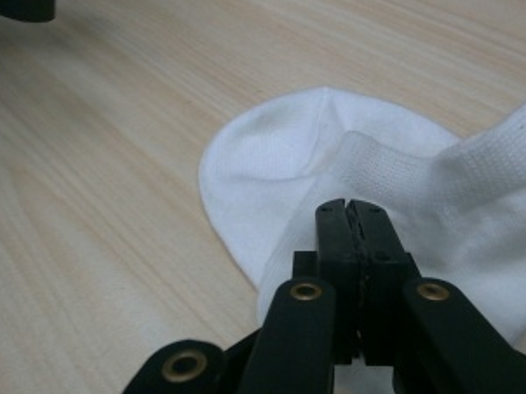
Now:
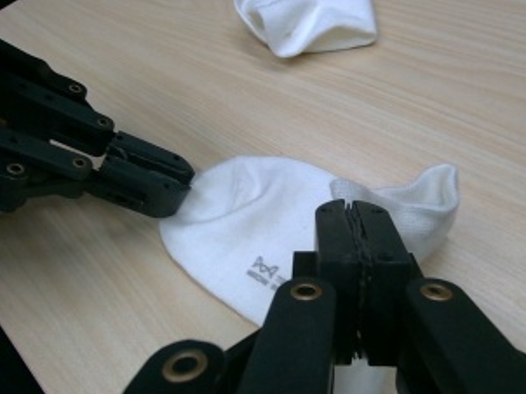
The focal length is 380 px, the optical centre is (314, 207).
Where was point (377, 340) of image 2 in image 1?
on the gripper
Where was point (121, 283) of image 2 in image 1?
[33, 268]
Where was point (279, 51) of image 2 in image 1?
out of view
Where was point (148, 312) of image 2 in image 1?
[67, 314]
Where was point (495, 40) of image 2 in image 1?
out of view
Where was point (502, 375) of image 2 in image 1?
on the gripper
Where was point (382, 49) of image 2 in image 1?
out of view
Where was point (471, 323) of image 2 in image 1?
on the gripper
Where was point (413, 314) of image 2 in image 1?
on the gripper
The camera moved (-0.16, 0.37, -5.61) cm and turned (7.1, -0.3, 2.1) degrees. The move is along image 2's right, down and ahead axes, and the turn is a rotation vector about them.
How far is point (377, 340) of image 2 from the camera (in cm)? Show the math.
Same point in image 1: it moves with the camera, so can't triangulate
Depth: about 7.2 cm
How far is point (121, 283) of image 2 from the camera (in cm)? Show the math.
Same point in image 1: (33, 268)
Lens distortion: small
Without the rotation = (33, 268) rotated by (-7.1, 0.3, -2.1) degrees = (31, 328)
Parallax in x = 31 - 121 = -90 px
Pixels from centre = 31 - 314 = -283 px
Depth = (focal length * move right - pixels from centre * move ahead) / parallax = (380 * (-0.16) - (-283) * (-5.61)) / (-90) = (-60.8 - 1587.63) / (-90) = -1648.43 / (-90) = 18.3 cm
